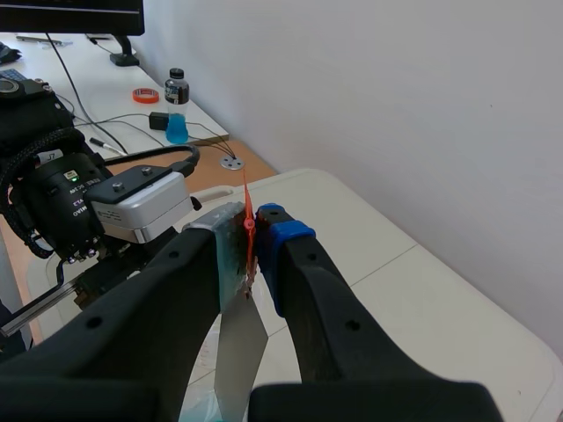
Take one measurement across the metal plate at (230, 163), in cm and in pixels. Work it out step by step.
Real span: about 7.7 cm
Edge pixels: (220, 161), (244, 164)
Span in the image = sqrt((244 - 220)^2 + (164 - 161)^2) = 24 px
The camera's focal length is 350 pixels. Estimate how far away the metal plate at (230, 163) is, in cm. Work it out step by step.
Distance = focal length * real span / span in the image = 350 * 7.7 / 24 = 112.3 cm
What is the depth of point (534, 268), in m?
0.59
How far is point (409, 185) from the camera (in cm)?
73.5
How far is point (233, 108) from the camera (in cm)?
117.2
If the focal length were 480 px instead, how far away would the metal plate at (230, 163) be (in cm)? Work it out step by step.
Distance = focal length * real span / span in the image = 480 * 7.7 / 24 = 154.0 cm
